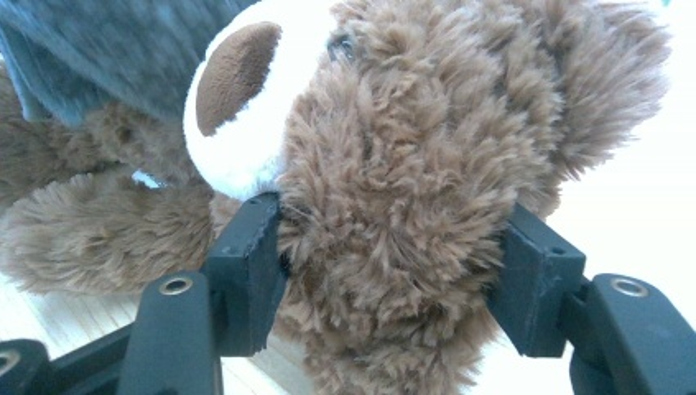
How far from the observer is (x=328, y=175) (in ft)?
0.26

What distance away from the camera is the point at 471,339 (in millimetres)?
83

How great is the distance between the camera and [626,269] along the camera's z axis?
0.15 m

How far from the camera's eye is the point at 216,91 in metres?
0.09

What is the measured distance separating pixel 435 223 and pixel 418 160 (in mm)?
14

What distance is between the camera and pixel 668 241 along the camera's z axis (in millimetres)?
159

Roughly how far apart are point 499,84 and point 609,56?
0.075 feet

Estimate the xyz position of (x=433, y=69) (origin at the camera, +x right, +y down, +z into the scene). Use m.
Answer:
(0.017, -0.026, 0.073)

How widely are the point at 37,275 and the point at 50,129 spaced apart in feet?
0.26

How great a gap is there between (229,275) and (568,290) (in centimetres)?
6.4

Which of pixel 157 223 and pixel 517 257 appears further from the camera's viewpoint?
pixel 157 223

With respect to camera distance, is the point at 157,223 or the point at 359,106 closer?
the point at 359,106

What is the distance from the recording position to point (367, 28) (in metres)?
0.08

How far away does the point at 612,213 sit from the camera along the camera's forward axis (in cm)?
17.3

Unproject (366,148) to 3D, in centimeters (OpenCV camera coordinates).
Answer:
(0.4, -1.0, 7.6)

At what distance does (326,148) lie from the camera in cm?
7.9

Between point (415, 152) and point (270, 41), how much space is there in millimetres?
45

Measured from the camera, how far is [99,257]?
159 mm

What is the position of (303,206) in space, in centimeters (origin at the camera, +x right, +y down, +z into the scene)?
(-1.0, 0.2, 8.3)

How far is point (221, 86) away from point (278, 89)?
0.02m

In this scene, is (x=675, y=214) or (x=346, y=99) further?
(x=675, y=214)
